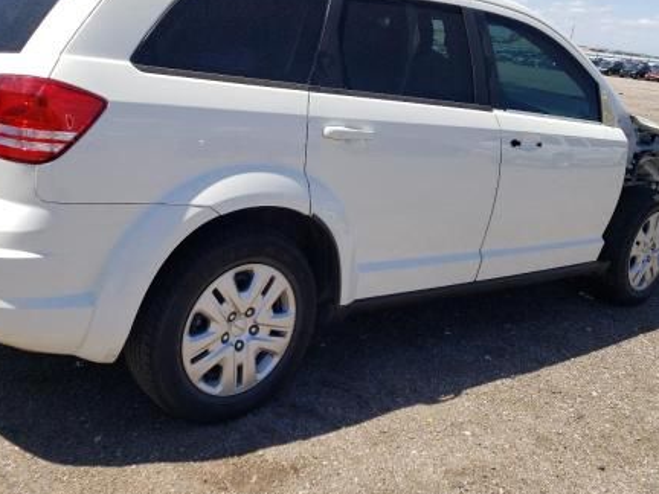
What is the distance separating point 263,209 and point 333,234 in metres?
0.37

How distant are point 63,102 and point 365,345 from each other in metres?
2.32

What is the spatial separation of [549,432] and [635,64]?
75.4 m

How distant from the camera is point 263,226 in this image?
324 centimetres

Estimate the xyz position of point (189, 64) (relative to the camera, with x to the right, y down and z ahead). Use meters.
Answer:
(-0.53, -0.69, 2.95)

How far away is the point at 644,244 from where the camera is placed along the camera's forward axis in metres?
5.47

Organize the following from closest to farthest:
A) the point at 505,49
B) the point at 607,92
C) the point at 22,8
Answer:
the point at 22,8 → the point at 505,49 → the point at 607,92

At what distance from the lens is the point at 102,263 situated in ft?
9.18

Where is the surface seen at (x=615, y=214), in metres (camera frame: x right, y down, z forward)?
(1.85, -0.22, 5.21)

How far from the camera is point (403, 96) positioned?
145 inches

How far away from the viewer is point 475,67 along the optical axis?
4050 millimetres

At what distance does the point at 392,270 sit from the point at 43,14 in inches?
75.6

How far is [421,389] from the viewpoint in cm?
394

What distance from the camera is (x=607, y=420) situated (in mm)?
3944

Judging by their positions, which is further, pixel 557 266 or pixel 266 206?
pixel 557 266

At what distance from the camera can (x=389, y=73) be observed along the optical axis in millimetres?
3653

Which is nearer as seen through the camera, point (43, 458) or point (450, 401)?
point (43, 458)

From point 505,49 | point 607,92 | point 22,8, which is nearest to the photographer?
point 22,8

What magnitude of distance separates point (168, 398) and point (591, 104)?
10.6ft

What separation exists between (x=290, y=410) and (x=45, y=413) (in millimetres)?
1039

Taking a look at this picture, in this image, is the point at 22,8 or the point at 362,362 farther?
the point at 362,362

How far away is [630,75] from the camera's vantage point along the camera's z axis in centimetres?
6626

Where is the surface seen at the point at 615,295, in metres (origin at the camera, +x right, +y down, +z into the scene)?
(1.92, 0.32, 5.46)
